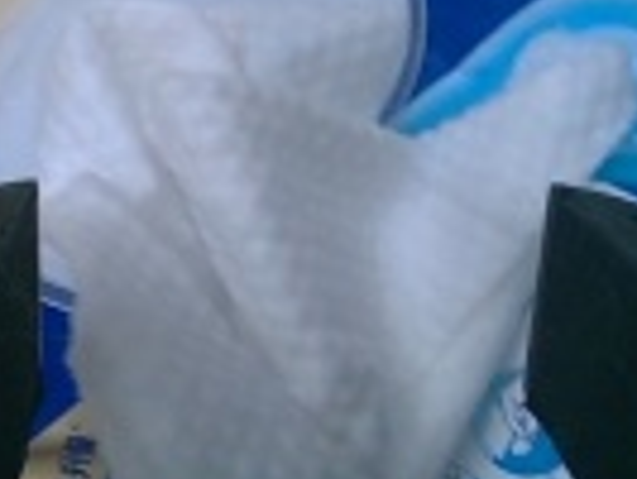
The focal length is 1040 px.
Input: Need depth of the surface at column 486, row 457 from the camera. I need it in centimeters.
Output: 13.8 cm
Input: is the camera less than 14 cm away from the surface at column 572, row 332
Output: yep
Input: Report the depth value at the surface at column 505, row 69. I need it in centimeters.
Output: 16.5 cm
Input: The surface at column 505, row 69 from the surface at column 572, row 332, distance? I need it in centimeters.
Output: 7.5 cm
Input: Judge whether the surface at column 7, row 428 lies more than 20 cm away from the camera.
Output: nope
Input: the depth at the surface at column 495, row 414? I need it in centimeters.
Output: 13.8 cm
